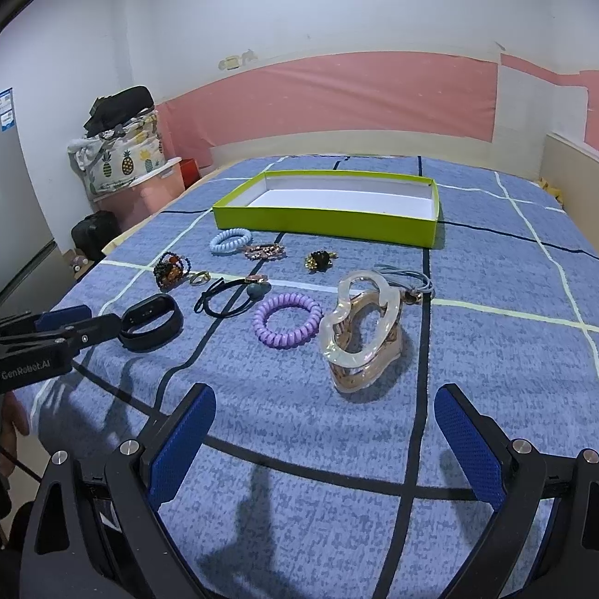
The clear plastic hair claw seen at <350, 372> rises 1.3 inches from the table.
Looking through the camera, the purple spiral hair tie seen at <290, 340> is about 7.8 inches away.
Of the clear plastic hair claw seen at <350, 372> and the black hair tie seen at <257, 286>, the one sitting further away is the black hair tie.
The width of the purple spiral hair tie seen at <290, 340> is 2.1 inches.
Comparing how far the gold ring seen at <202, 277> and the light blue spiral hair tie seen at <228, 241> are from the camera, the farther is the light blue spiral hair tie.
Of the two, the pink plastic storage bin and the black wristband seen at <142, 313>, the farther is the pink plastic storage bin.
